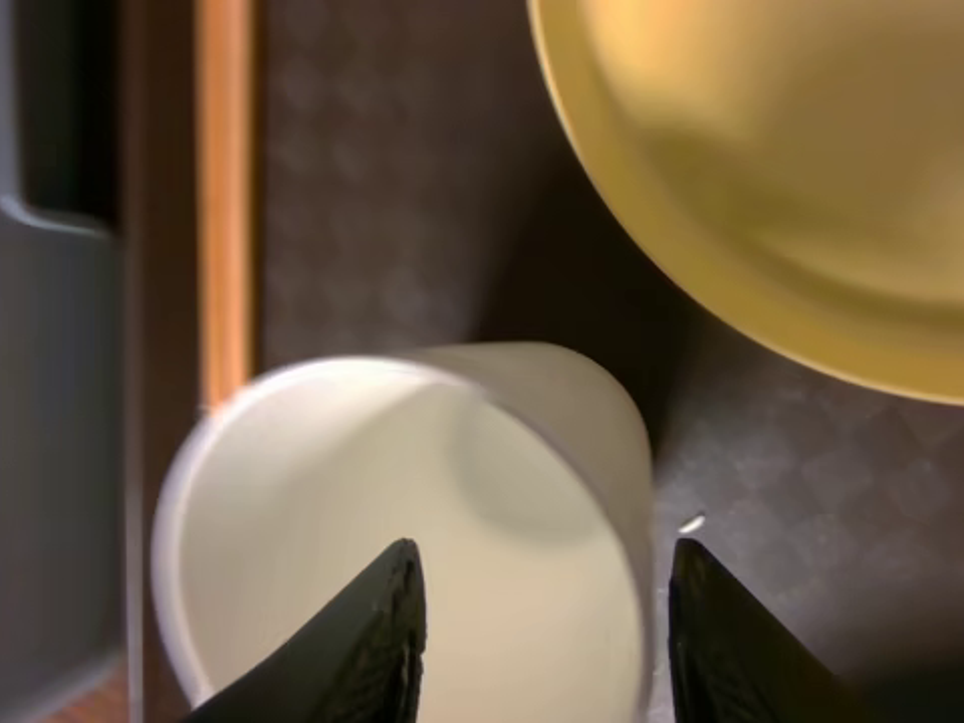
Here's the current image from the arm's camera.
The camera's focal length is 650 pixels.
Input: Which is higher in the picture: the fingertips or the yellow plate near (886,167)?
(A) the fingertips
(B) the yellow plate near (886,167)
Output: B
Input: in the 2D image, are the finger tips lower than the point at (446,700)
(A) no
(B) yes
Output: A
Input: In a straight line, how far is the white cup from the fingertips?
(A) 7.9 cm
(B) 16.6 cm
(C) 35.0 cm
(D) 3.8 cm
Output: A
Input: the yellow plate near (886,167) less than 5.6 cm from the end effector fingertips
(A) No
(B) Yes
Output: A
